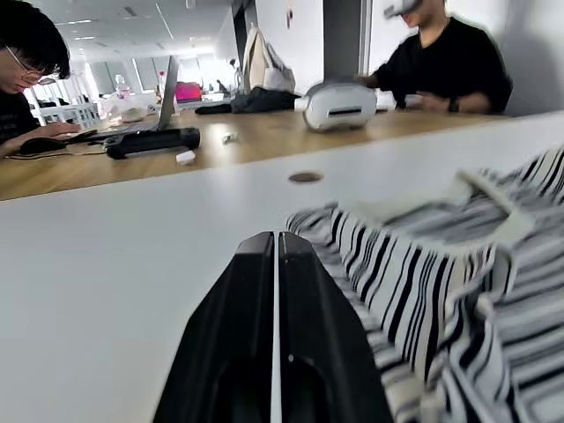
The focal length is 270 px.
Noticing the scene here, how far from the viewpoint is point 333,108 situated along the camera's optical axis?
2.061ft

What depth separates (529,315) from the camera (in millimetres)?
133

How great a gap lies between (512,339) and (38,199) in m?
0.54

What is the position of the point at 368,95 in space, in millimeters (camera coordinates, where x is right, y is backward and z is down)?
(200, -633, -312)

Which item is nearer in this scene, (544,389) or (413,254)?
(544,389)

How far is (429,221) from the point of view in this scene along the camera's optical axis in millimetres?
240

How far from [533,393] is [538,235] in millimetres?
150

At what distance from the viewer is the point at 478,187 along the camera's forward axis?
295 millimetres

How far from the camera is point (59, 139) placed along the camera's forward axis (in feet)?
2.69

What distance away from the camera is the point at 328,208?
0.931ft

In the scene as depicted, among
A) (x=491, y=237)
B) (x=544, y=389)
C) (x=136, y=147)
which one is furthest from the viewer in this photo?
(x=136, y=147)

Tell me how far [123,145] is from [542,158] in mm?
724

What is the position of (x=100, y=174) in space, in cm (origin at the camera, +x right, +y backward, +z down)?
(-33.4, -48.6, -9.5)

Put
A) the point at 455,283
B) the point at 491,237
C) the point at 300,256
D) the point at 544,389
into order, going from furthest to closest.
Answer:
the point at 491,237 → the point at 455,283 → the point at 544,389 → the point at 300,256

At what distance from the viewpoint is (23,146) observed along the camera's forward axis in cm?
76.4

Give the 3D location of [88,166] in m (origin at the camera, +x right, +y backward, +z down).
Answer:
(-0.400, -0.546, -0.123)

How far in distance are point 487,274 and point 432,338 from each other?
64mm

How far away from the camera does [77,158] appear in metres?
0.64

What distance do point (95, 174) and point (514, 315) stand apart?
0.60m

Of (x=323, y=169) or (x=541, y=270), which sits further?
(x=323, y=169)

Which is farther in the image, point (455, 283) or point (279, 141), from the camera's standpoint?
point (279, 141)

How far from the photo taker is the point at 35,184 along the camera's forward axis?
46.9 centimetres

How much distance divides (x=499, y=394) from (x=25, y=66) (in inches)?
46.78
